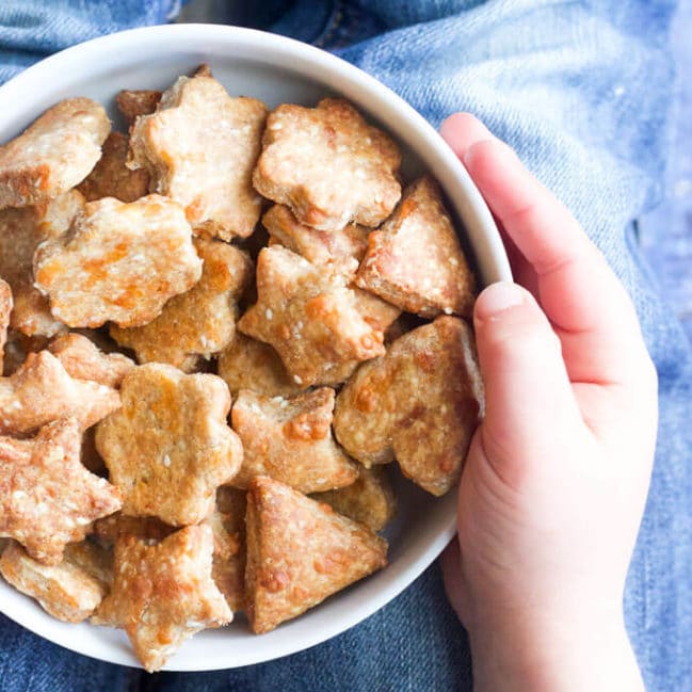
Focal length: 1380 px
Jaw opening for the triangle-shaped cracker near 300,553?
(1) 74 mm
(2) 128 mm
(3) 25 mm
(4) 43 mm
3
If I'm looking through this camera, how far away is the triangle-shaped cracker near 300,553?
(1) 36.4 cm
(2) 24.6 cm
2
